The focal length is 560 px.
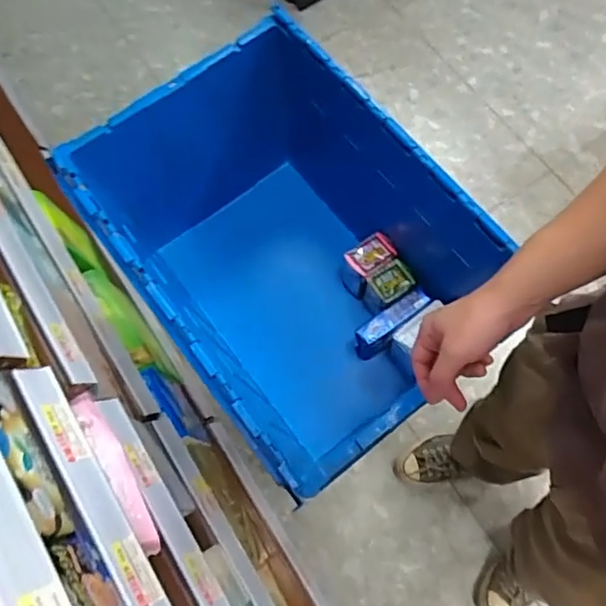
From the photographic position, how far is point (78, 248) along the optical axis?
1243mm

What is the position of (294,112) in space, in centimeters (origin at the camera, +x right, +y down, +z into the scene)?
(-1.6, -36.7, 107.0)

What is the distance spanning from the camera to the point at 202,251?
1130mm

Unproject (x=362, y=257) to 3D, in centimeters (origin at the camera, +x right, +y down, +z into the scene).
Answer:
(10.7, -8.3, 100.1)

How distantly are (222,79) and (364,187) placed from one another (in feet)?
0.996

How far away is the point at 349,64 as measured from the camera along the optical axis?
201.2cm

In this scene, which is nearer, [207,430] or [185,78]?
[185,78]

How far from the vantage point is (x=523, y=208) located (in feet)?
5.522

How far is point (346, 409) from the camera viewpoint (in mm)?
1041

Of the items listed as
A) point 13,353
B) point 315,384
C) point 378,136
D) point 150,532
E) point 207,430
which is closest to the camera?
point 13,353

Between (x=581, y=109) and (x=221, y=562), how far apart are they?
1.751m

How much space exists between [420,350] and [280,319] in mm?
564

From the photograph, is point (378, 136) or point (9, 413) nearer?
point (9, 413)

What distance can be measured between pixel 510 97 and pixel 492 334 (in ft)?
5.353

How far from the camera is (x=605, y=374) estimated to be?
44.5cm

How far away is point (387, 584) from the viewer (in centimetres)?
138.4

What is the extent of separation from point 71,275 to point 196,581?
2.196 feet

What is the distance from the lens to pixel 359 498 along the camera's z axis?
1431 millimetres

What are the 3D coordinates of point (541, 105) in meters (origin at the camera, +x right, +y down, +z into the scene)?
(0.788, -0.653, 1.832)

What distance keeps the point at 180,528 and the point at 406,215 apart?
59.6 centimetres

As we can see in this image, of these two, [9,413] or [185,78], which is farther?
[185,78]

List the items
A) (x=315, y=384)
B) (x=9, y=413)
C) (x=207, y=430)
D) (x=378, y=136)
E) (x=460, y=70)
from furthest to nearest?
(x=460, y=70), (x=207, y=430), (x=315, y=384), (x=378, y=136), (x=9, y=413)

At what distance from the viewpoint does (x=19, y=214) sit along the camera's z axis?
3.628 ft
